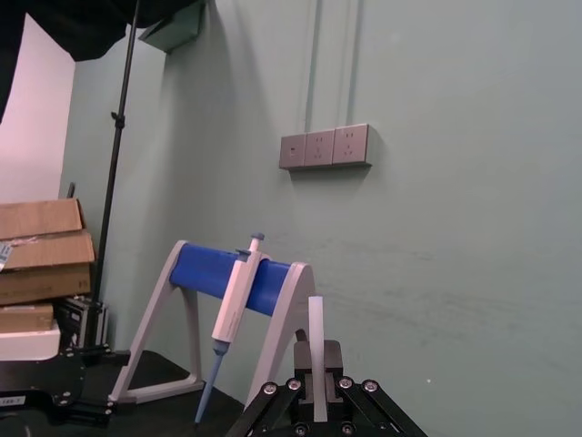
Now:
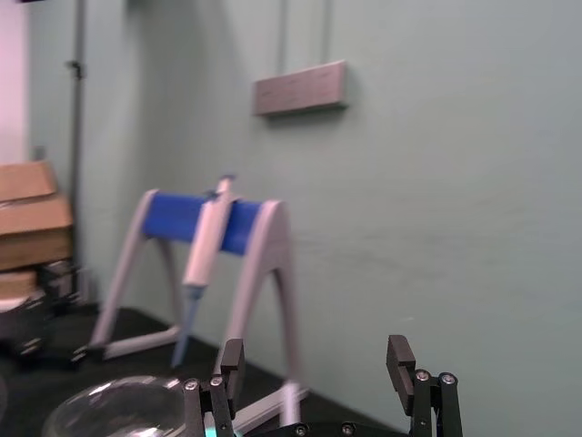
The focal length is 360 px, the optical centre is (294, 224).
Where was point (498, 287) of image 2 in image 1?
[523, 355]
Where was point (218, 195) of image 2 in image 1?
[247, 254]
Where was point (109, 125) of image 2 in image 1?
[140, 168]
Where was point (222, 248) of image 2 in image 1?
[248, 305]
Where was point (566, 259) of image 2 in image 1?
out of view
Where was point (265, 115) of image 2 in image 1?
[290, 169]
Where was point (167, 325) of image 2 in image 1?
[187, 373]
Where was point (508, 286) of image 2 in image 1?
[533, 354]
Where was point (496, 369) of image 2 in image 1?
out of view
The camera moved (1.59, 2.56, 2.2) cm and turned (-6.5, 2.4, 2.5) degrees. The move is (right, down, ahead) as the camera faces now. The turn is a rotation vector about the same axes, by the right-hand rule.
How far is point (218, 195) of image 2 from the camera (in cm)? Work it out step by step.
Same point in image 1: (247, 254)
Lens distortion: small
With the camera's turn undone = (247, 254) rotated by (6.5, -2.4, -2.5) degrees = (232, 216)
Shift in y = 216 - 195 = 21 px
Pixels from centre = 216 - 224 = -8 px
Depth = (focal length * move down - pixels from centre * move ahead) / shift = (360 * 2.56 - (-8) * 2.2) / 21 = (921.6 - (-17.6)) / 21 = 939.2 / 21 = 44.7 cm
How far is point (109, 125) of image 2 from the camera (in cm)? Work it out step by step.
Same point in image 1: (140, 168)
Lens distortion: small
With the camera's turn undone = (140, 168) rotated by (6.5, -2.4, -2.5) degrees = (115, 131)
Shift in x = 115 - 109 = 6 px, too small to triangulate
Depth: about 147.0 cm
